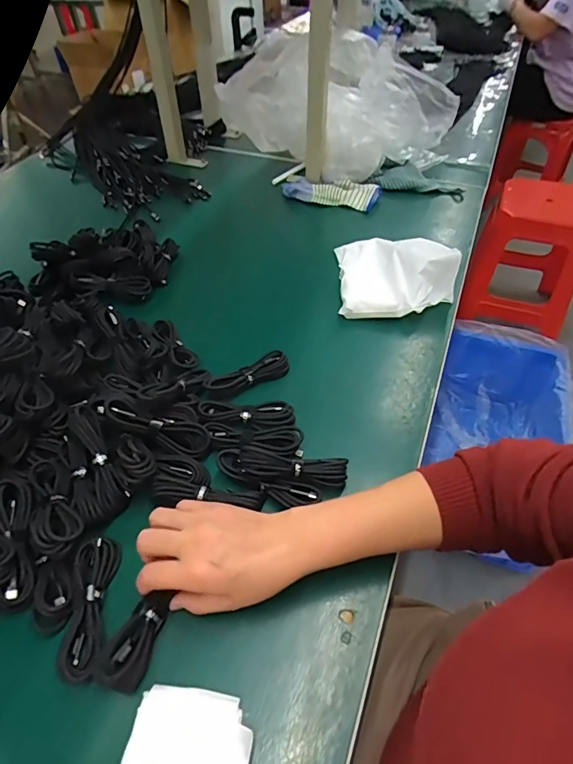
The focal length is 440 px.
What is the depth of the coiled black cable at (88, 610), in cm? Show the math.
Endpoints: (103, 537), (73, 685)
Actual span: about 12.8 cm
Span in the image = sqrt((103 - 73)^2 + (685 - 537)^2) = 151 px
Depth = focal length * actual span / span in the image = 440 * 12.8 / 151 = 37.3 cm
